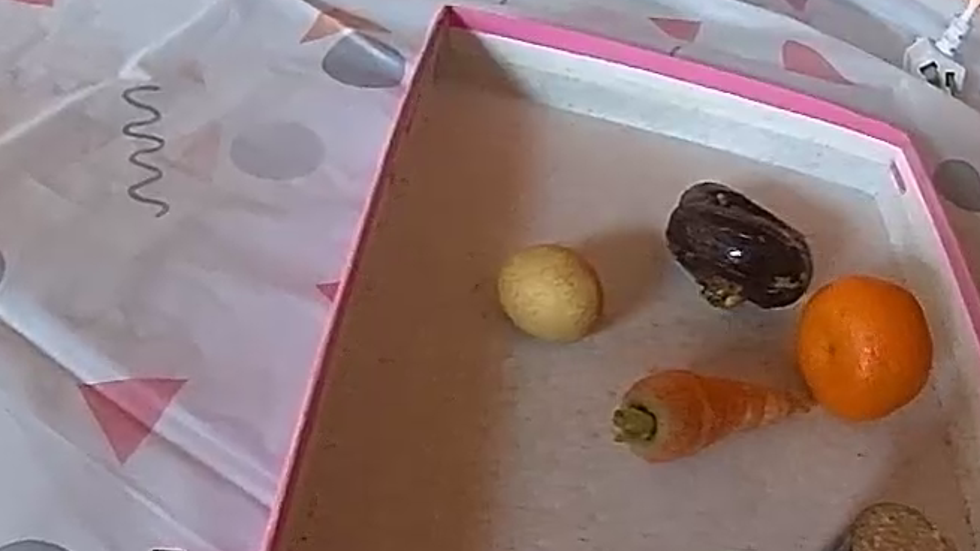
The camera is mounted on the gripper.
Query: Which side of the image centre is crowded by the carrot, right or left?
Result: right
Query: If a text caption were centered exactly between the carrot and the small pale round fruit at x=549, y=292, on which side of the caption would the carrot be: right or left?
Result: right
Query: If you index the photo as a matrix with rows counted from the top, does the carrot sit in an earlier row than the dark wrinkled fruit at x=736, y=247?
Result: no
Query: Would shoving the dark wrinkled fruit at x=736, y=247 rightward bring it closer to the middle of the picture?
Result: no
Query: Suppose you tipped the photo onto its side so its top edge faced right. Which of the carrot or the dark wrinkled fruit at x=736, y=247 would sit nearer the left edge?
Result: the carrot
Query: If this shot were printed on clear film and looked at from the front, would the small pale round fruit at x=549, y=292 appear on the left or right of the dark wrinkled fruit at x=736, y=247?
Result: left
